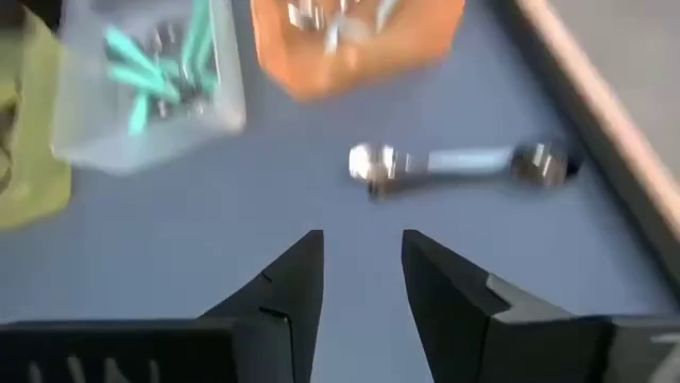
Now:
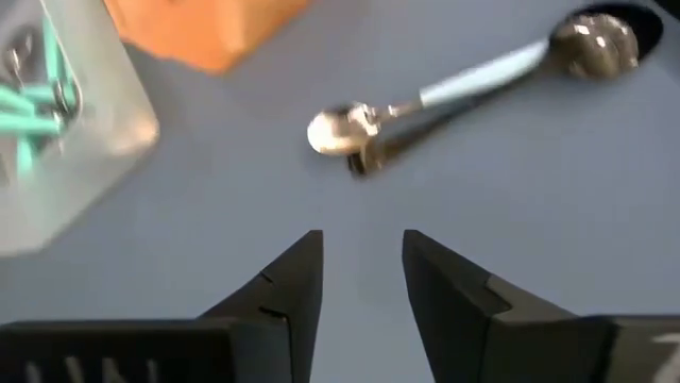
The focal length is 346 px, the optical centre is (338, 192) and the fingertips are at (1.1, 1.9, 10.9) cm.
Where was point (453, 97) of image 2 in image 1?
[446, 168]
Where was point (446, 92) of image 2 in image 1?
[443, 163]
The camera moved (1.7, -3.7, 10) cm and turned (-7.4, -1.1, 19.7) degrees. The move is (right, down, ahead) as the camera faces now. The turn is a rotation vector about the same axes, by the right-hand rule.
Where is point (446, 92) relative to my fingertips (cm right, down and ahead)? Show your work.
Match in image 1: (443, 163)
Lens distortion: small
Corrected for the turn = (443, 163) rotated by (7.4, 1.1, -19.7) degrees = (429, 82)
Disparity in x = 429 − 446 = -17 px
Pixels from centre = 429 − 338 = 91 px
Depth = (focal length × move right − pixels from centre × move ahead) ÷ disparity = (346 × 1.7 − 91 × 10) ÷ (-17) = (588.2 − 910) ÷ (-17) = -321.8 ÷ (-17) = 18.9 cm
Right of the camera = (x − centre x) × depth ÷ focal length = (446 − 338) × 18.9 ÷ 346 = 5.9 cm
Down from the camera = (y − centre y) × depth ÷ focal length = (92 − 192) × 18.9 ÷ 346 = -5.5 cm
Offset = (right, down, depth) − fingertips = (5.9, -5.5, 18.9) − (1.1, 1.9, 10.9) = (4.8, -7.4, 8.0) cm
Would closing now pinch that exact spot? no
